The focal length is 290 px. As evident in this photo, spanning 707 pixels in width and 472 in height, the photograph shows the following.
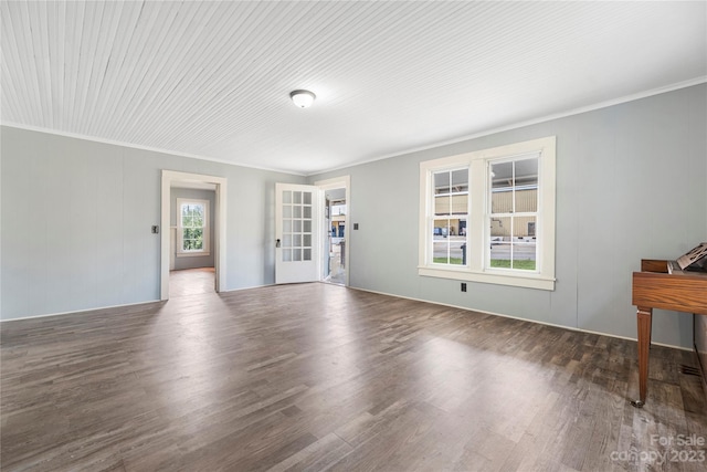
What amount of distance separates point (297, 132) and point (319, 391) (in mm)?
3443

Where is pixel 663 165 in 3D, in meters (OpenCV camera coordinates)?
(3.14, -0.72, 2.99)

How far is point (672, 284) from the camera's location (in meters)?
1.86

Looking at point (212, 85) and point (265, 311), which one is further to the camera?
point (265, 311)

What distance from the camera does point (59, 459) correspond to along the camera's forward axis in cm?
151

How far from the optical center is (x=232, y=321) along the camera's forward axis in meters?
3.92

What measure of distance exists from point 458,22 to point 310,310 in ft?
12.5

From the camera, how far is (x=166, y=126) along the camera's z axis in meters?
4.10

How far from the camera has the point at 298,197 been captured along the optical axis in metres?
6.94

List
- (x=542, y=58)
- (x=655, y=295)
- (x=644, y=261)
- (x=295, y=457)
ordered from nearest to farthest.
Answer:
(x=295, y=457) < (x=655, y=295) < (x=542, y=58) < (x=644, y=261)

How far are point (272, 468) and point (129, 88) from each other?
3.62m

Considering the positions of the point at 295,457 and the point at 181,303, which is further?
the point at 181,303

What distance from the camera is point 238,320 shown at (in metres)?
3.97

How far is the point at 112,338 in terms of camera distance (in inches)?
128

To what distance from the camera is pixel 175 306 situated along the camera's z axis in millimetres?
4727

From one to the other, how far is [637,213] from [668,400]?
1.94 meters

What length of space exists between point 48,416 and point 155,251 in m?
3.69

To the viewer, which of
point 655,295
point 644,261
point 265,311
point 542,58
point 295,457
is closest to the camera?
point 295,457

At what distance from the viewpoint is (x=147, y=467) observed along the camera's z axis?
146cm

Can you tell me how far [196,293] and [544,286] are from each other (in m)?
5.88

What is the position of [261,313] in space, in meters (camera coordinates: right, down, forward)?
(-1.35, 1.13, 4.30)

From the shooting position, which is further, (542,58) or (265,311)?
(265,311)

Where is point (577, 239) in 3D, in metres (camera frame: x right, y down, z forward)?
(2.65, 0.04, 3.48)
